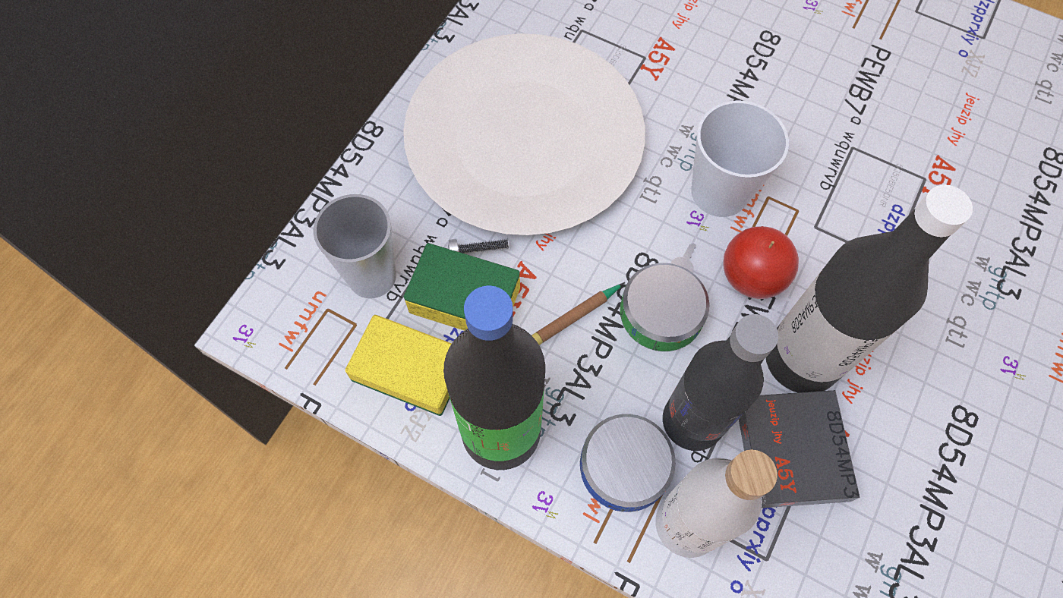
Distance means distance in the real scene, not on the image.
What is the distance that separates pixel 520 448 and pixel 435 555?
829 mm

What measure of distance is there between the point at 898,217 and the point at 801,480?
0.325 meters

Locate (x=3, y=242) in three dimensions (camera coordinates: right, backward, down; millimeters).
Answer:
(-1100, -1683, -118)

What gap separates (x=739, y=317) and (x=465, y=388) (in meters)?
0.360

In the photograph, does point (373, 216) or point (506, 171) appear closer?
point (373, 216)

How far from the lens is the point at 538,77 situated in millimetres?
933

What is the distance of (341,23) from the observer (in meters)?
1.096

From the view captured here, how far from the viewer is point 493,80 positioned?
0.930 metres

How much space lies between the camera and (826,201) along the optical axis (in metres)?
0.877

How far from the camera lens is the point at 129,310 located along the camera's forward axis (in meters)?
0.969

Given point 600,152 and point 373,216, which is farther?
point 600,152

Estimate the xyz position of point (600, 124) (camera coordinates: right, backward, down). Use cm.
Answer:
(7.7, -90.6, -19.5)

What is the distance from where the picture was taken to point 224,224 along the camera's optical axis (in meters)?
1.065

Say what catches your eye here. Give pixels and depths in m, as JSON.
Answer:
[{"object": "marker", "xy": [575, 314], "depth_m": 0.808}, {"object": "bottle", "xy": [720, 385], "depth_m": 0.621}]

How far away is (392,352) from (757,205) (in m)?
0.419

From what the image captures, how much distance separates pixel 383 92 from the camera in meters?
1.294

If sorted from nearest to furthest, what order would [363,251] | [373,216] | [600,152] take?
[373,216] → [363,251] → [600,152]

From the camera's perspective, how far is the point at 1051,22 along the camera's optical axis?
0.980m
